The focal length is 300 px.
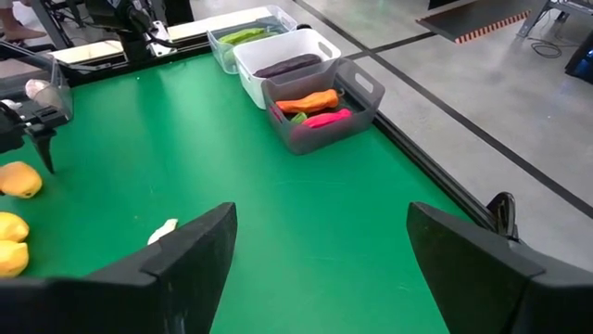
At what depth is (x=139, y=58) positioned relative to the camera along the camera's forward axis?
725 millimetres

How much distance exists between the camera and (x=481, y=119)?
6.780 feet

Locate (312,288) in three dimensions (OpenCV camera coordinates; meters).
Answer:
(0.020, 0.155, 0.387)

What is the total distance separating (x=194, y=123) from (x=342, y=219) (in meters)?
0.354

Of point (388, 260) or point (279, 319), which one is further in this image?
point (388, 260)

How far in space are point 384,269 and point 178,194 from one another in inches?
13.20

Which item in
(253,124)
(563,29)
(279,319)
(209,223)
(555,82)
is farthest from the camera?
(563,29)

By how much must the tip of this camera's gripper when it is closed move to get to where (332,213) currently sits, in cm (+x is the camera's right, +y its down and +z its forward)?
(4.2, 5.3, 35.2)

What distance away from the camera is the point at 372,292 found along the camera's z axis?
38.3 cm

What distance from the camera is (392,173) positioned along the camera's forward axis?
514mm

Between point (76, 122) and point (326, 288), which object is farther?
point (76, 122)

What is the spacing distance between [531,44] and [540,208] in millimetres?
1985

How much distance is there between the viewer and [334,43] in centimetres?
274.8

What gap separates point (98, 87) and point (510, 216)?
0.845m

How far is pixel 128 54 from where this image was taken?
2.313 feet

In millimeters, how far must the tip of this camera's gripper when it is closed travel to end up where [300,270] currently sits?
316

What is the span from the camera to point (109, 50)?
77.1cm

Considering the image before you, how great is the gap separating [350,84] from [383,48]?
2343 millimetres

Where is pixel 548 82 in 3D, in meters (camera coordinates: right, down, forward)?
(1.997, -0.676, 2.363)

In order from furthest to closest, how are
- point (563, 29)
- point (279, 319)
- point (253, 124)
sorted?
point (563, 29)
point (253, 124)
point (279, 319)

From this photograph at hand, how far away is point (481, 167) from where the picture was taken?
177.6cm

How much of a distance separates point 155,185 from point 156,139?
114 mm

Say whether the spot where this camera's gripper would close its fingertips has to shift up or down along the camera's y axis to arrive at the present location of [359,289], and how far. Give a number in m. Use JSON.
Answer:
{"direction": "down", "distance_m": 0.139}

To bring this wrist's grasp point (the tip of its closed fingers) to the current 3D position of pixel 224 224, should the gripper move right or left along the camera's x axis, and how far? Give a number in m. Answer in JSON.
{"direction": "left", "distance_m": 0.032}

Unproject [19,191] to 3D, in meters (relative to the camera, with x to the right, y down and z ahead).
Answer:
(-0.430, 0.038, 0.461)

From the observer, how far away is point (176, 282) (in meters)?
0.063
